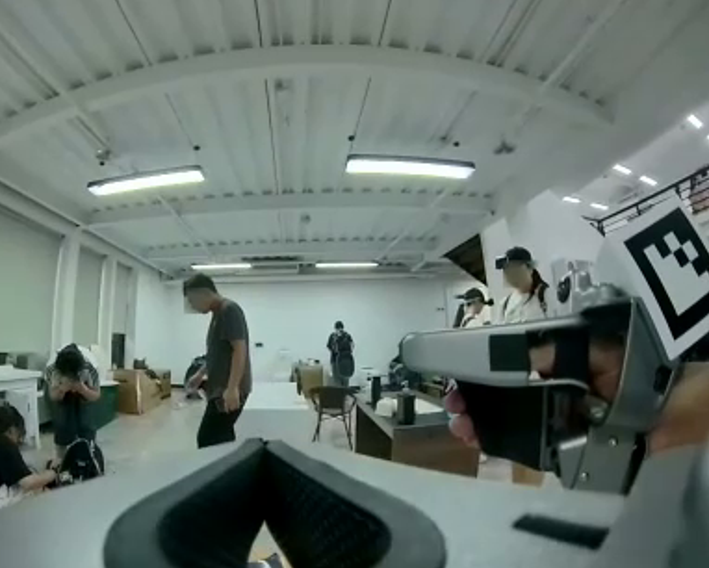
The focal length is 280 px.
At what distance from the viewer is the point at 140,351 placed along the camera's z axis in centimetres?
380.7

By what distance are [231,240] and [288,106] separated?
9.668ft

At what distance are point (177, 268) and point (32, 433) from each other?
12.154ft

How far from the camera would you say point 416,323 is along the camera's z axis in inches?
209.57

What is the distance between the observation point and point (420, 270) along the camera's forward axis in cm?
558.9

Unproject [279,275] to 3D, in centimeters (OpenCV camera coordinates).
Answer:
(-131.8, -16.2, 487.7)

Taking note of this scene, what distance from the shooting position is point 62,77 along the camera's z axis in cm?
95.2

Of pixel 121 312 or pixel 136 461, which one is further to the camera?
pixel 121 312

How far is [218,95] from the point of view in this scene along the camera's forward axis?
1651 millimetres

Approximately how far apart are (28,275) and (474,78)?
14.890 feet

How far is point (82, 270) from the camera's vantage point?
279.3 centimetres

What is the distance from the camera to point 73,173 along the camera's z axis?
1812 millimetres

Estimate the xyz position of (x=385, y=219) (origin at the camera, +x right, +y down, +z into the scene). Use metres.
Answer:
(0.470, -0.948, 4.282)

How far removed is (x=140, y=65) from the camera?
1188mm

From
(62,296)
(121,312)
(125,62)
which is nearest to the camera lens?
(125,62)

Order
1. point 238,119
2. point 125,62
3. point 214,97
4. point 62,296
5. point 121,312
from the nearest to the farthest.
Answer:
point 125,62 → point 214,97 → point 238,119 → point 62,296 → point 121,312

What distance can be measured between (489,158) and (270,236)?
10.521 feet

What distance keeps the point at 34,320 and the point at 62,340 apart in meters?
0.47

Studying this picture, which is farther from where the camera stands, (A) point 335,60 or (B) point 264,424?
(B) point 264,424

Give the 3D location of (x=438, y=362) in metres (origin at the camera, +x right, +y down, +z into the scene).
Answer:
(0.051, 0.045, 0.167)

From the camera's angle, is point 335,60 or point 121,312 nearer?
point 335,60

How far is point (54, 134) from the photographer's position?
1307 millimetres

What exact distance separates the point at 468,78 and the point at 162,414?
194.92 inches
